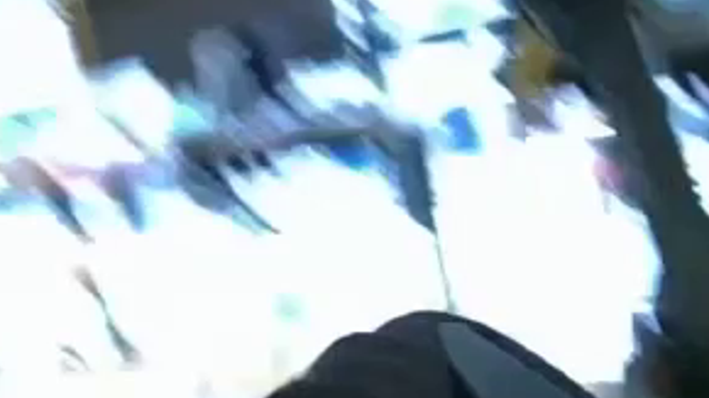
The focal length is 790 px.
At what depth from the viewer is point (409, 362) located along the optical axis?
9.2 centimetres

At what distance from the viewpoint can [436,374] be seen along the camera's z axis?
8.9 centimetres

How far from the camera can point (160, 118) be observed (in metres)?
3.17

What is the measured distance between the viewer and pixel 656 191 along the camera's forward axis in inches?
20.08
